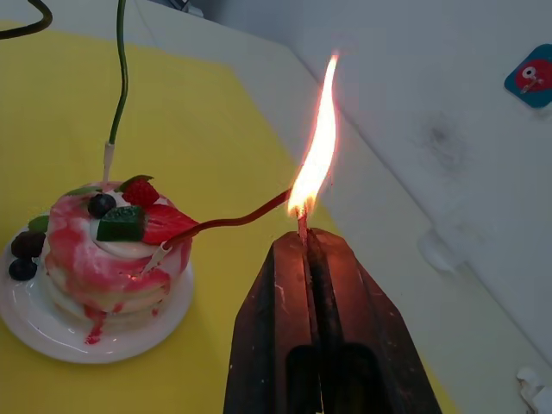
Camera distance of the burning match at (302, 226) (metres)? About 0.098 metres.
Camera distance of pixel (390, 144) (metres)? About 0.663 metres.
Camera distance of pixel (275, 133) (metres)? About 0.518 metres.
